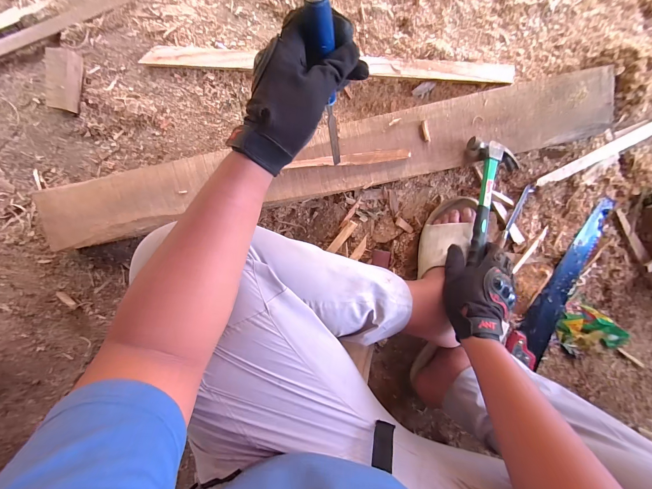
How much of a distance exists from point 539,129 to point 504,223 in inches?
7.12

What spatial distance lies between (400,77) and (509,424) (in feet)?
1.969

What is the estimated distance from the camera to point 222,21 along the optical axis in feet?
1.787

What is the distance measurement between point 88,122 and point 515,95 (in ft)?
2.644

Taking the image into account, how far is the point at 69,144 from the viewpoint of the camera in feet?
1.786

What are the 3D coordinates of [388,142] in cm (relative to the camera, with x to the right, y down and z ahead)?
(11.5, -18.9, 51.3)

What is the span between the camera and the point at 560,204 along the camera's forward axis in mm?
578

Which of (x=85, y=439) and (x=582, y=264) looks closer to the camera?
(x=85, y=439)

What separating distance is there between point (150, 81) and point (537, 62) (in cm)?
76.6

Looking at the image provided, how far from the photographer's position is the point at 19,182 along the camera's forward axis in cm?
55.4

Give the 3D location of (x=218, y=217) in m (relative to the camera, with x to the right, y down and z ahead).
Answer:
(-0.109, -0.027, 0.280)

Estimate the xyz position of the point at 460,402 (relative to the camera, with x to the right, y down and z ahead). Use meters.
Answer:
(0.239, 0.282, 0.492)

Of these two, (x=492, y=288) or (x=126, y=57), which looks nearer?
(x=492, y=288)

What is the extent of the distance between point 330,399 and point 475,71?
2.107 ft

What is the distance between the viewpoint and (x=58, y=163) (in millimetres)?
551

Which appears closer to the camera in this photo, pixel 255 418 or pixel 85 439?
pixel 85 439

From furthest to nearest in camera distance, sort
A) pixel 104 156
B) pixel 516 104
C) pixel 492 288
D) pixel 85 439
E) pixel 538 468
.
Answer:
pixel 104 156 → pixel 516 104 → pixel 492 288 → pixel 538 468 → pixel 85 439

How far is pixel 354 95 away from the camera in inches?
22.60

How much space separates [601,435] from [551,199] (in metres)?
0.417

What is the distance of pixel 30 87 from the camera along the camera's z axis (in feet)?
1.746

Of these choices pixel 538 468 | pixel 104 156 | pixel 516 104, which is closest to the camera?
pixel 538 468

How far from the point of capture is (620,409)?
632 mm

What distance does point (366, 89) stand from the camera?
1.873ft
